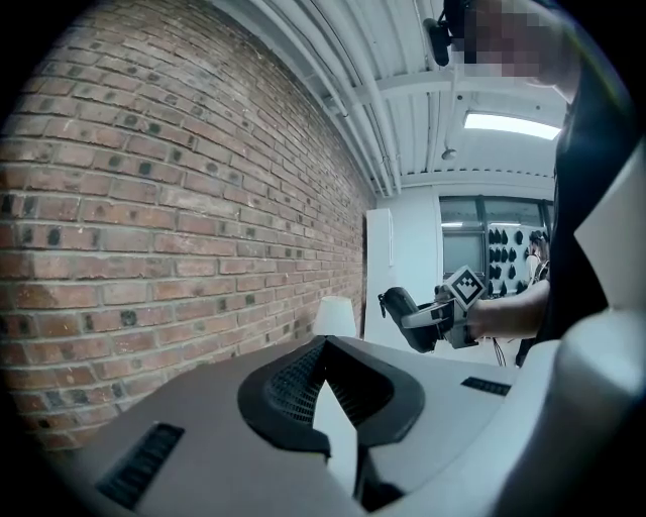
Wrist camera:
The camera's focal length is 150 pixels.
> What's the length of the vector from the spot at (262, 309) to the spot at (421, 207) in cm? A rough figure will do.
295
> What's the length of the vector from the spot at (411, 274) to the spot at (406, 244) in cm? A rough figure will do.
52
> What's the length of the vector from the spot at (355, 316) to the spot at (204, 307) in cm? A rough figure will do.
150
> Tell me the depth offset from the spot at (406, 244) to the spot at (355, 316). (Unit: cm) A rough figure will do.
-86
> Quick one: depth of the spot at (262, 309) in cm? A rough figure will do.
55
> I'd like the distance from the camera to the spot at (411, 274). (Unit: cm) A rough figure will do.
238
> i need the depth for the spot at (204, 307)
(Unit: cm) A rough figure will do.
36
